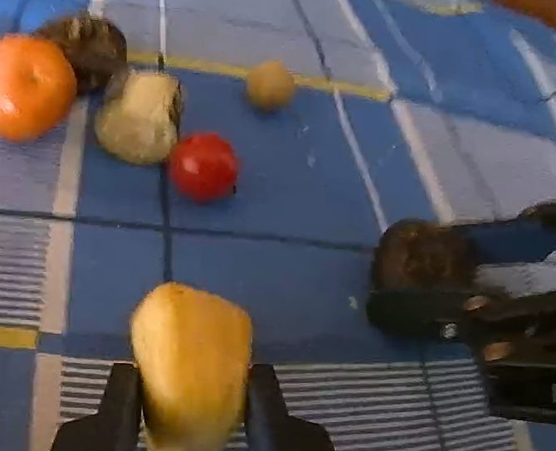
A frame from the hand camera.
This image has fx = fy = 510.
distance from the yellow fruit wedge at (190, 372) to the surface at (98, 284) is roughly 69 mm
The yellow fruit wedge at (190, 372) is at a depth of 104 mm.
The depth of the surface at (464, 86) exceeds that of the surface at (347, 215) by 116 mm.
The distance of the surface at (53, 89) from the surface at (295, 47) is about 162 mm.
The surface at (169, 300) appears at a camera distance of 116 mm.
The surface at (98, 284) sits 159 mm from the camera.
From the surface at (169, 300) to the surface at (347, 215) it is 120 mm.
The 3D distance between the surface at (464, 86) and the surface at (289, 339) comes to 250 mm.
